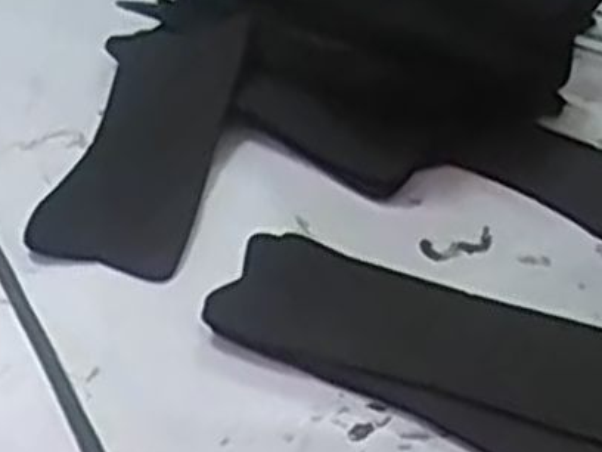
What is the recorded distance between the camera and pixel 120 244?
49.7 centimetres

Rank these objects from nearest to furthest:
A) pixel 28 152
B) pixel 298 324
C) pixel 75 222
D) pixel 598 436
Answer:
1. pixel 598 436
2. pixel 298 324
3. pixel 75 222
4. pixel 28 152

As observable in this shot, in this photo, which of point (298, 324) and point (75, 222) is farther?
point (75, 222)

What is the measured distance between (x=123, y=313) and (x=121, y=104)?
6.71 inches

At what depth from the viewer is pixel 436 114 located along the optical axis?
570 mm

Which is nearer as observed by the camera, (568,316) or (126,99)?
(568,316)

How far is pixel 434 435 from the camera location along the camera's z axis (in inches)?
16.49

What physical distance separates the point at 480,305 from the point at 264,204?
11.9cm

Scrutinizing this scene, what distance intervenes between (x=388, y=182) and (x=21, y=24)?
0.879ft

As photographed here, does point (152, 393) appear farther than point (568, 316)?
No

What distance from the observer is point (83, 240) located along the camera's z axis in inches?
19.54

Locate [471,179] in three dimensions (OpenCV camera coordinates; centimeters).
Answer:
(8.5, -2.3, 56.7)

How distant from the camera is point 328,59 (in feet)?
1.892

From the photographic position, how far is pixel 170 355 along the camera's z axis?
44.1cm

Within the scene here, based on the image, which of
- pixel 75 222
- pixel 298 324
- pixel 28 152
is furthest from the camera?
pixel 28 152

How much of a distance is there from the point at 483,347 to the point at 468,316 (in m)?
0.021

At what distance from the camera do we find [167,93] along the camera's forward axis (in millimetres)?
598

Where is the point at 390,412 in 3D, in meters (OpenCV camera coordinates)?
(0.033, 0.071, 0.427)

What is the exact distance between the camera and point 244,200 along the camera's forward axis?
0.539 meters

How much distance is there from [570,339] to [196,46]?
0.272 meters

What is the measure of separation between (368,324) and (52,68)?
0.275m

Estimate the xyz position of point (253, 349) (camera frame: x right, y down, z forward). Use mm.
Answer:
(-19, 50, 449)

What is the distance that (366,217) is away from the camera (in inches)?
21.16
